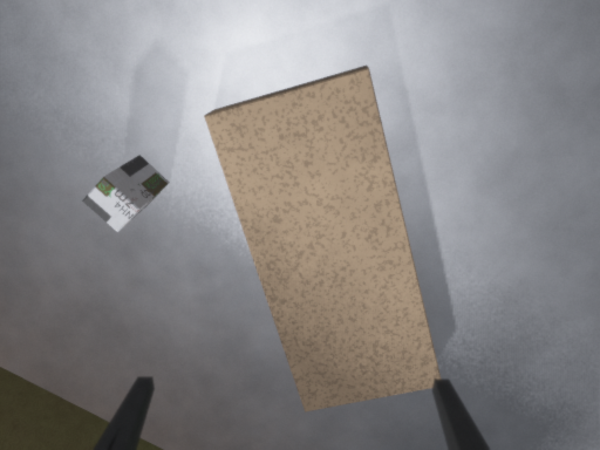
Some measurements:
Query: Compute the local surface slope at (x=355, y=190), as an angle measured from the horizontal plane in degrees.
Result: 0°.
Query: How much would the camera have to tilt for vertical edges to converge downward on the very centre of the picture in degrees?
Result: 20°.
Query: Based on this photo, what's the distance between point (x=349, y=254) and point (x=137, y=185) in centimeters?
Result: 12.7 cm.
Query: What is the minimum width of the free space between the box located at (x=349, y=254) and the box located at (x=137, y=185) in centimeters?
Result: 4.1 cm.
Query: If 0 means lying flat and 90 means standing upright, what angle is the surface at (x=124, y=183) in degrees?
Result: 90°.
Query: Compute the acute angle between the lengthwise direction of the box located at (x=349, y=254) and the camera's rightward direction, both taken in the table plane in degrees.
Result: 74°.
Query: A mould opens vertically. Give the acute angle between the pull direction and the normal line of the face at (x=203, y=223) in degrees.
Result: 0°.
